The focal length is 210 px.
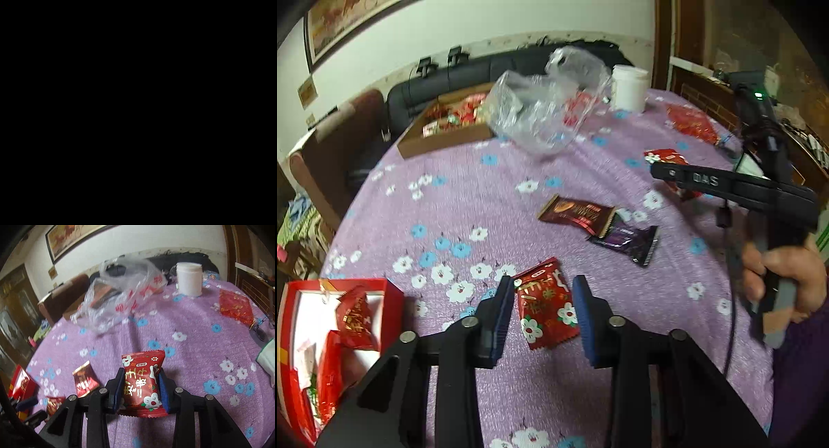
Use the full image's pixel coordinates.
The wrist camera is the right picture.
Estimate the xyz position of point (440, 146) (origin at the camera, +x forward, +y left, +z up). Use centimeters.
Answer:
(34.5, 19.0, 14.8)

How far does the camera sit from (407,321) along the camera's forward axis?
0.515 ft

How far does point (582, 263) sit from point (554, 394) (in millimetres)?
117

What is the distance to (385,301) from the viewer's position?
5.28 inches

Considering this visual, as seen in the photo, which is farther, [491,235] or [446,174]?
[446,174]

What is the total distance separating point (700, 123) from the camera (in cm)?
34.5

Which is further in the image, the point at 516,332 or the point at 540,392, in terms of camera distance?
the point at 516,332

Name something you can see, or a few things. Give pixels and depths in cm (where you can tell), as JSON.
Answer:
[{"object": "white jar", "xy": [628, 87], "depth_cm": 35.9}, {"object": "red flowered snack packet", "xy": [546, 305], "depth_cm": 15.5}, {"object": "brown packet", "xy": [576, 214], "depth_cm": 20.9}, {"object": "crumpled clear plastic bag", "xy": [542, 103]}, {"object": "red box", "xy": [339, 330]}, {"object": "dark purple packet", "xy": [627, 241], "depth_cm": 18.4}]

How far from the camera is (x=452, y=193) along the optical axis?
26.5cm

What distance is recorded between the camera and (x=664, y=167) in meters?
0.178

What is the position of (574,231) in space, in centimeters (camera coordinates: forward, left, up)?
(21.4, -3.1, -0.5)

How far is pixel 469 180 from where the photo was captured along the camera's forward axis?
0.914 ft

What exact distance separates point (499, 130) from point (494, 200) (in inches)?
4.97

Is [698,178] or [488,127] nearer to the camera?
[698,178]

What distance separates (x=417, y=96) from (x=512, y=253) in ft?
4.915

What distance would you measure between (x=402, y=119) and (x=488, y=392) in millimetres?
1620

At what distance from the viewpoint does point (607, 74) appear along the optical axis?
28.3cm

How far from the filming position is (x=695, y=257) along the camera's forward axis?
178 mm
